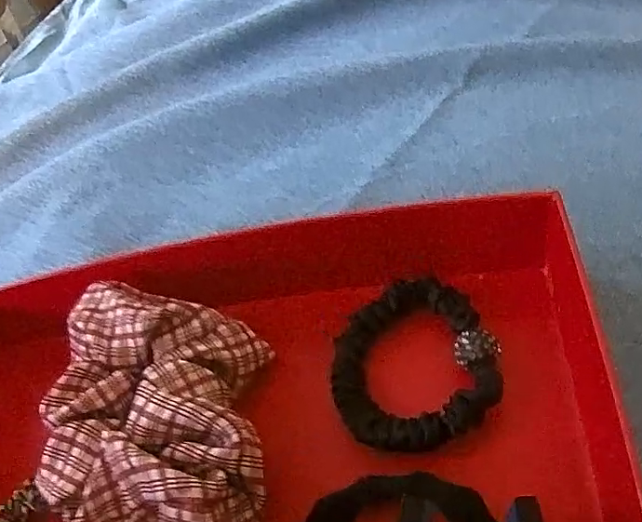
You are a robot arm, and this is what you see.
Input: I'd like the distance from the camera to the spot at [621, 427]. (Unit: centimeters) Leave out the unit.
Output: 11.2
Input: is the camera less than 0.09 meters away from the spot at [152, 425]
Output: No.
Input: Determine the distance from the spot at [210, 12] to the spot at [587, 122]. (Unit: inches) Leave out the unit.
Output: 10.3
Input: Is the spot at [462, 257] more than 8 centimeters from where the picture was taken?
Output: Yes.
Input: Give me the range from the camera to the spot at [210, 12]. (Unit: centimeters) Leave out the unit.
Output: 36.8
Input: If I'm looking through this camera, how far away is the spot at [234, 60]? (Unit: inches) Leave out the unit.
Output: 13.0
